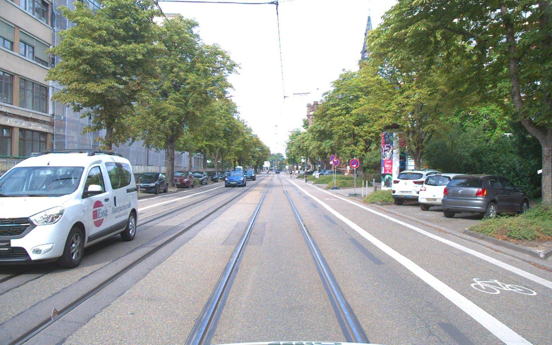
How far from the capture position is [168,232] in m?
11.3

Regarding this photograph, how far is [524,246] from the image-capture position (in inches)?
363

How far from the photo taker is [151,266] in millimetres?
7207

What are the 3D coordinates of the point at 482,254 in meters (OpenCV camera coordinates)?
(3.93, 1.58, 9.03)

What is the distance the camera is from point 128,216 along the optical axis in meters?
9.59

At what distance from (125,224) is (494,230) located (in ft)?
27.4

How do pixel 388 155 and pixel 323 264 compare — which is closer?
pixel 323 264

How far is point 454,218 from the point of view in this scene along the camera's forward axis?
50.6 ft

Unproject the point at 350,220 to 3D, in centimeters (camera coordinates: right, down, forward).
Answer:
(221, 154, 1459)

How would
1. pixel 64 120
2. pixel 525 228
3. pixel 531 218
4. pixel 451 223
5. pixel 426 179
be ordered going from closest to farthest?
pixel 525 228 → pixel 531 218 → pixel 451 223 → pixel 426 179 → pixel 64 120

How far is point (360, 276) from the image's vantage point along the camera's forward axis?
6835mm

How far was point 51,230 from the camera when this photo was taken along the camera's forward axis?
7.11m

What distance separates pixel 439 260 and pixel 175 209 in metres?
12.0

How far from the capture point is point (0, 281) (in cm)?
638

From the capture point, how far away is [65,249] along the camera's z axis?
7138 mm

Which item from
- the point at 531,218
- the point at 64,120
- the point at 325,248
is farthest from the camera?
the point at 64,120

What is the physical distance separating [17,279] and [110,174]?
10.2 ft

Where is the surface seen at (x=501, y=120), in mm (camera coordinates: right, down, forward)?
(8736, -1838, 18319)

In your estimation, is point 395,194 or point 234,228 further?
point 395,194

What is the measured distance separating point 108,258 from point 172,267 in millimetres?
1363

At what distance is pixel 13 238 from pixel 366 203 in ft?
60.2

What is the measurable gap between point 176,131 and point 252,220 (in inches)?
974
